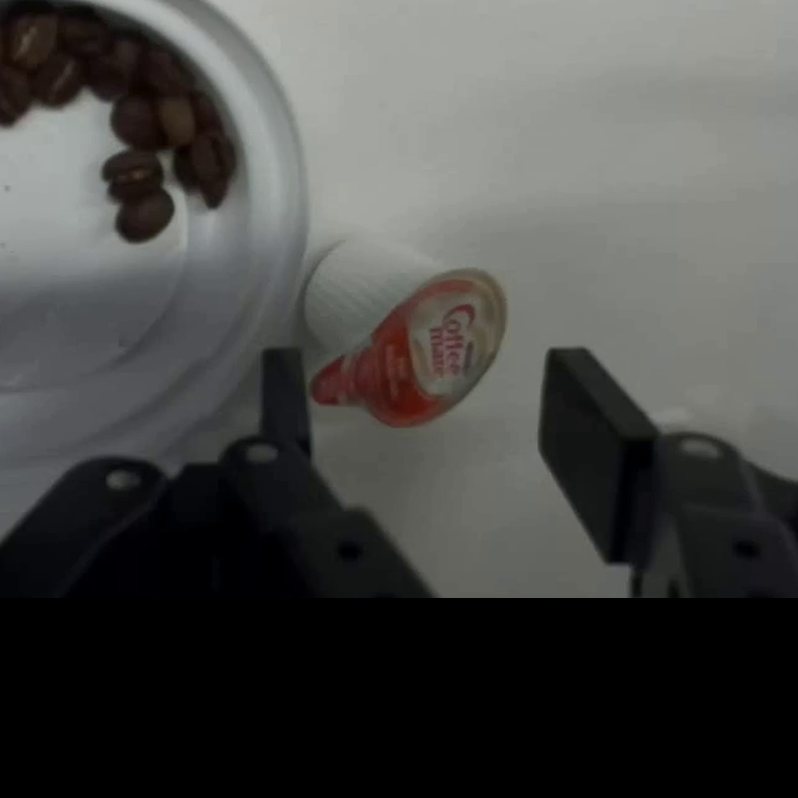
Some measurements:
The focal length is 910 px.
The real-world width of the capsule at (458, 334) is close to 39mm.
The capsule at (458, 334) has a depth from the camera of 177mm.
